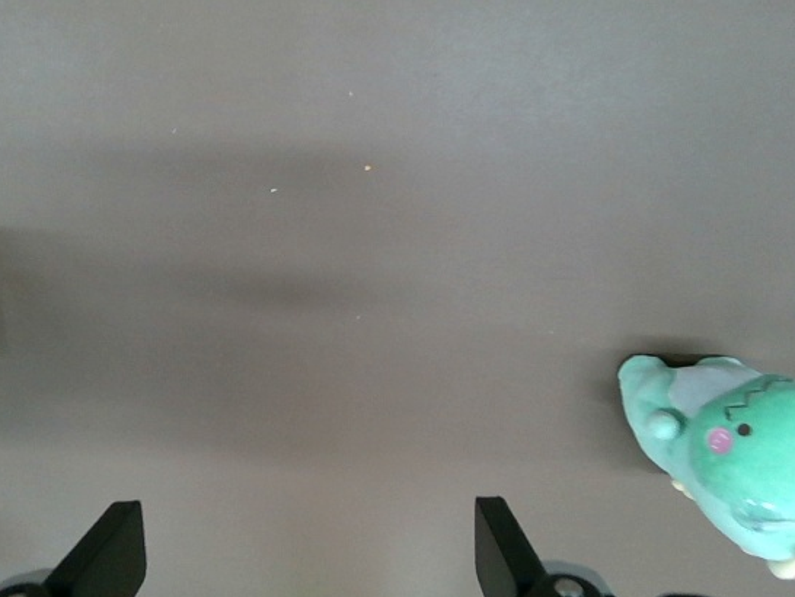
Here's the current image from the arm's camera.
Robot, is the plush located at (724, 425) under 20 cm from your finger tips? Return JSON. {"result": false}
